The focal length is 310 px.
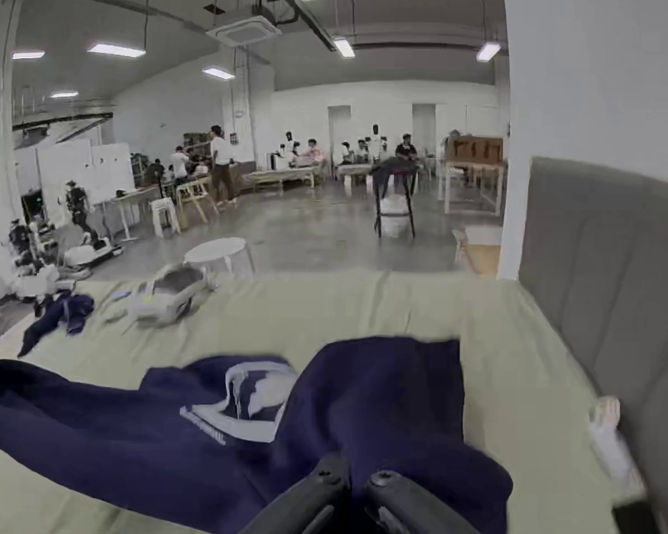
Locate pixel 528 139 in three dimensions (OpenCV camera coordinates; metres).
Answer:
(0.652, -0.466, 0.905)

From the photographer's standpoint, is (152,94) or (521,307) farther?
(152,94)

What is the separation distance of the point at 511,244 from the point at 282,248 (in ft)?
7.266

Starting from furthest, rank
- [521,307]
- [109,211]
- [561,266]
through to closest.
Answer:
[109,211] > [521,307] > [561,266]

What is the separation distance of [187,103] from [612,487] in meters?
9.244

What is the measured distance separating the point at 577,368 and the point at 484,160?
3.771 metres

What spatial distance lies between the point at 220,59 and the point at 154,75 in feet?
6.379

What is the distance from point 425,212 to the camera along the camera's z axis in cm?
407.7

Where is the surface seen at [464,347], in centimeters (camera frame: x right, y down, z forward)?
(25.4, 15.1, 55.9)

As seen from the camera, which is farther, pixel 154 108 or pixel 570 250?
pixel 154 108

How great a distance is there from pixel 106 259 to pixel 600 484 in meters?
4.706

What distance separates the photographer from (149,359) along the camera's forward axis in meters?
0.604

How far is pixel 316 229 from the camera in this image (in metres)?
3.599

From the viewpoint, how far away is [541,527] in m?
0.214

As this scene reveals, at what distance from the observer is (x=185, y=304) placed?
0.800 meters

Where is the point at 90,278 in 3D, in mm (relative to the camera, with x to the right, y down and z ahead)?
(-2816, 11, 2963)

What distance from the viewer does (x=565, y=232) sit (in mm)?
547

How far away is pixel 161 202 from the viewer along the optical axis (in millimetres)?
4039

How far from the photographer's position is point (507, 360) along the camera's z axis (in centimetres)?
50.4

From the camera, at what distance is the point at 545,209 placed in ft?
2.109

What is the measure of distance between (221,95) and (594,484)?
878.0 centimetres

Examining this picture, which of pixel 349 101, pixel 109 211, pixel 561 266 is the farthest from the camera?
pixel 349 101

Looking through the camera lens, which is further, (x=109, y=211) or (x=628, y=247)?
(x=109, y=211)
